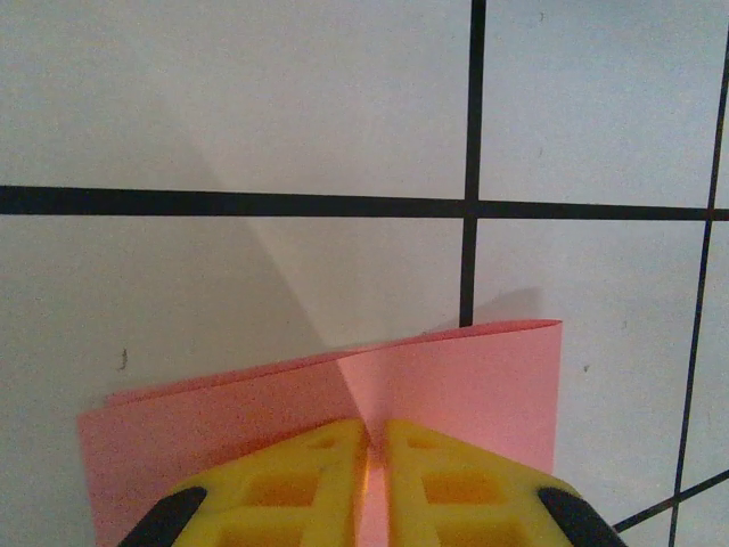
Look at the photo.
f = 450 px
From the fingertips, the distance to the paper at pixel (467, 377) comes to 2.6 cm.
